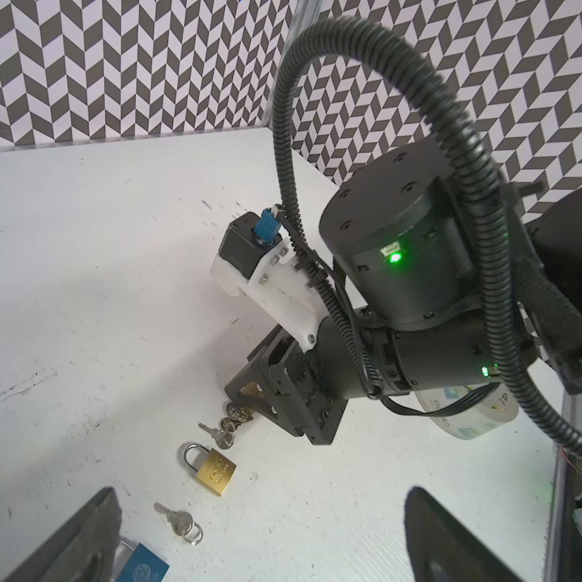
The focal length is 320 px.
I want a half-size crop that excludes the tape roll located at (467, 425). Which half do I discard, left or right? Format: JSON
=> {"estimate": "right"}
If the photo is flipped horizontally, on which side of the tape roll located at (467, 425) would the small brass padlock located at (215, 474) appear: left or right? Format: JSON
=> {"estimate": "right"}
